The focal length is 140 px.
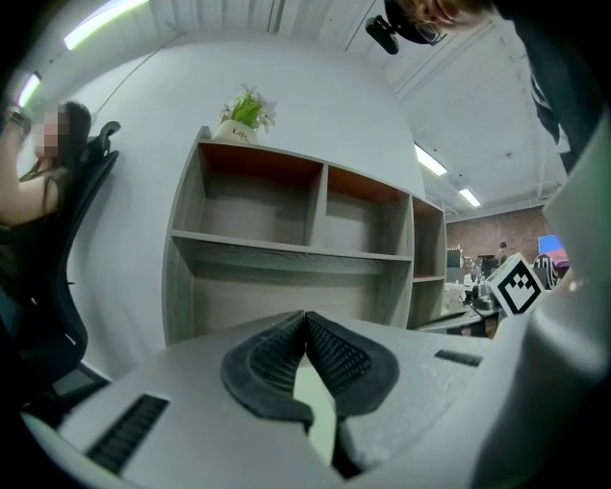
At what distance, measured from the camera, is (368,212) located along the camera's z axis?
1.668ft

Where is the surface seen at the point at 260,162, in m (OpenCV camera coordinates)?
(-0.115, -0.209, 0.330)

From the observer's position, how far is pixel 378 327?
7.6 cm

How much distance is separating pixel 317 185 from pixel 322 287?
0.298 meters

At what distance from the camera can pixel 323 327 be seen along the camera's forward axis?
3.34 inches

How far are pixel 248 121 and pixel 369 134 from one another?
1.889 feet

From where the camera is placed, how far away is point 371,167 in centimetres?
54.1

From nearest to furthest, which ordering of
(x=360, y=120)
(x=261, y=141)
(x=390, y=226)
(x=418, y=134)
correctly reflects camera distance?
(x=261, y=141)
(x=390, y=226)
(x=360, y=120)
(x=418, y=134)

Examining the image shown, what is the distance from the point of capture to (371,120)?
58.9cm

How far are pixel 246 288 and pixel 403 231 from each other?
0.516 metres

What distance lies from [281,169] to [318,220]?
0.603 ft

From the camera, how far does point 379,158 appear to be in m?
0.563

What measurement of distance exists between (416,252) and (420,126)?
225.0cm

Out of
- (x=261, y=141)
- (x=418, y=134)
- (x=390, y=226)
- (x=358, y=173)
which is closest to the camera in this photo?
(x=358, y=173)

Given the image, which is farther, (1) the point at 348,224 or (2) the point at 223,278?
(1) the point at 348,224

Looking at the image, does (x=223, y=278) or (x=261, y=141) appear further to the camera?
(x=261, y=141)

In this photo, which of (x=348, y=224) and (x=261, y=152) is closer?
(x=261, y=152)

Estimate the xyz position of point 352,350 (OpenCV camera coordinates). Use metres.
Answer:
(0.024, 0.053, 0.062)

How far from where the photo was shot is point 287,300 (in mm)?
407

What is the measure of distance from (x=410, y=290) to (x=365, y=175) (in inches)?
14.27

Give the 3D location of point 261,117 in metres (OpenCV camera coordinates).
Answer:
(-0.125, -0.358, 0.322)

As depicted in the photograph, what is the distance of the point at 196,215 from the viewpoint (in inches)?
12.78

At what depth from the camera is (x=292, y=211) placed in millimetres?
429
